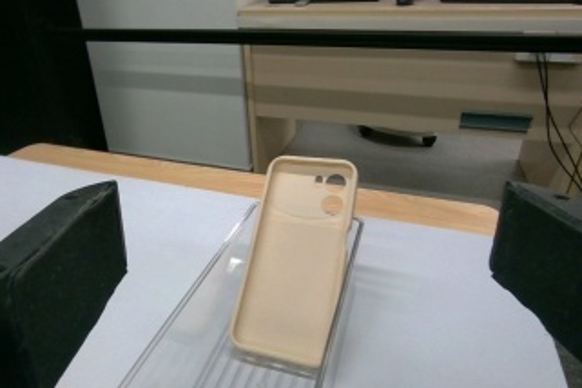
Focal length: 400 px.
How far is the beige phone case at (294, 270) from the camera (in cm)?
33.2
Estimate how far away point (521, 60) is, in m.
1.232
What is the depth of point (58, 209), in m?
0.077
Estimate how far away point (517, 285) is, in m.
0.085
